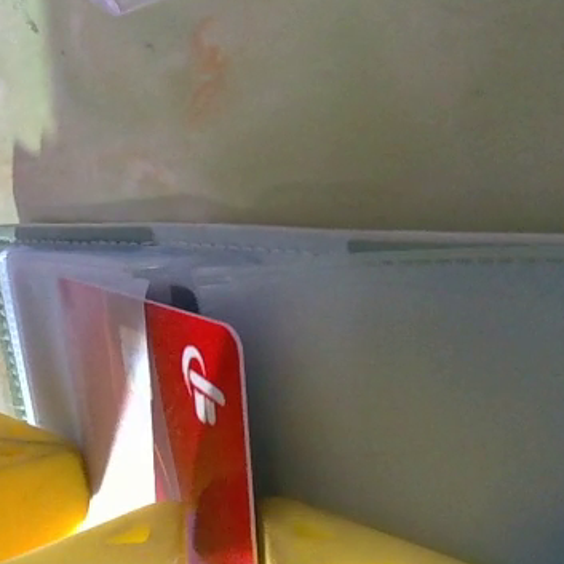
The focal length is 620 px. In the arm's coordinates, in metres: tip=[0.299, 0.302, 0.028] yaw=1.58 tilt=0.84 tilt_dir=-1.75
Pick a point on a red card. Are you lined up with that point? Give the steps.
Red card: at (202, 381)
Spot straight below the gripper: (220, 529)
Error right in the image ~ -0.005 m
Error up in the image ~ 0.022 m
Image right, in the arm's axes = (cos(yaw), sin(yaw)) = (cos(1.58), sin(1.58)) = (-0.009, 1.000)
Image up, in the arm's axes = (-sin(yaw), cos(yaw)) = (-1.000, -0.009)
Move = error right * image right + error up * image up = -0.005 * (-0.009, 1.000) + 0.022 * (-1.000, -0.009) = (-0.022, -0.005) m
New position = tip + move = (0.299, 0.302) + (-0.022, -0.005) = (0.277, 0.297) m
Length of the move = sqrt((-0.022)**2 + (-0.005)**2) = 0.023 m
Lined up (within 0.02 m)? 0.023 >= 0.02, so no
